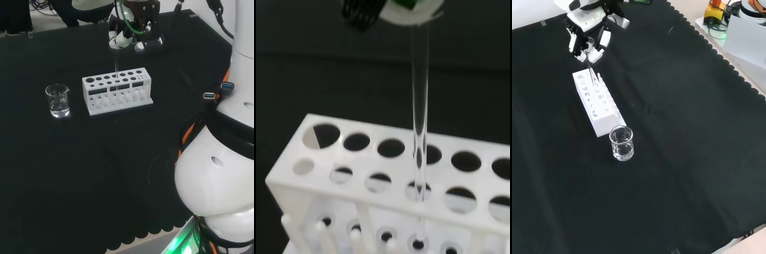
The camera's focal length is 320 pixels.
### how far is the point at <276, 133> from the white test tube rack at <393, 185> in real life
About 224 mm.

### Where along the depth axis is the white test tube rack at <393, 185>, counting from the camera?
About 224 mm.

### Does the point at <302, 18> lie farther from the camera than the point at <276, 133>?
Yes.

### Compare the point at <349, 183> with the point at <337, 64>: which one is closer to the camera?
The point at <349, 183>.

### Quick sanity check: the point at <320, 201> more than 140 mm out from the camera?
Yes.

### I need to know which is nearer the camera, the point at <441, 56> or the point at <387, 140>.
The point at <387, 140>.

